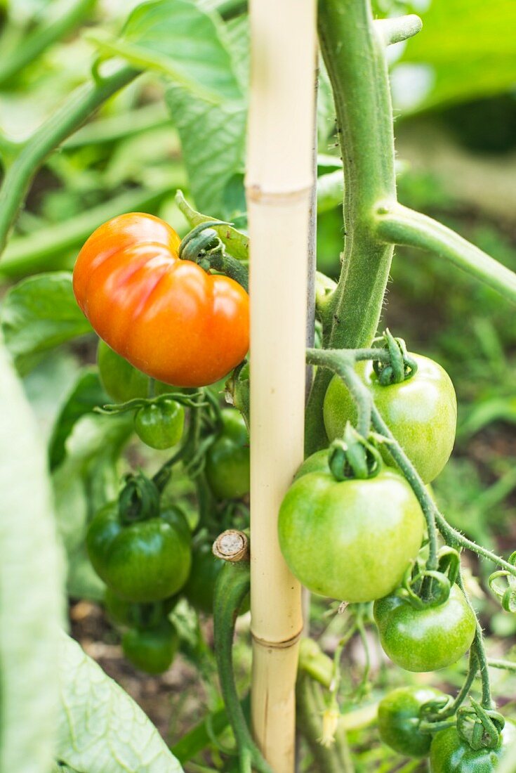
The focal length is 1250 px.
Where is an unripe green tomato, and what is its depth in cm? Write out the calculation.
Pixel: (351, 534)
Endpoints: (279, 534), (422, 533)
Size in pixels = √((422 − 279)² + (534 − 533)²) = 143 px
True size ≈ 5.1 cm
Depth = focal length × true size / size in pixels = 1250 × 5.1 / 143 = 44.6 cm
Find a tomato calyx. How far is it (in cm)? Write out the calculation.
Pixel: (151, 401)
Endpoints: (95, 410), (201, 395)
Size in pixels = √((201 − 95)² + (410 − 395)²) = 107 px
True size ≈ 4.8 cm
Depth = focal length × true size / size in pixels = 1250 × 4.8 / 107 = 56.1 cm
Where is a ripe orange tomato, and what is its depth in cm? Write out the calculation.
Pixel: (160, 302)
Endpoints: (89, 239), (232, 367)
Size in pixels = √((232 − 89)² + (367 − 239)²) = 192 px
True size ≈ 7.7 cm
Depth = focal length × true size / size in pixels = 1250 × 7.7 / 192 = 50.1 cm
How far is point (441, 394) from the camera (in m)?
0.496
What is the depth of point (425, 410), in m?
0.490
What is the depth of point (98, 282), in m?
0.507
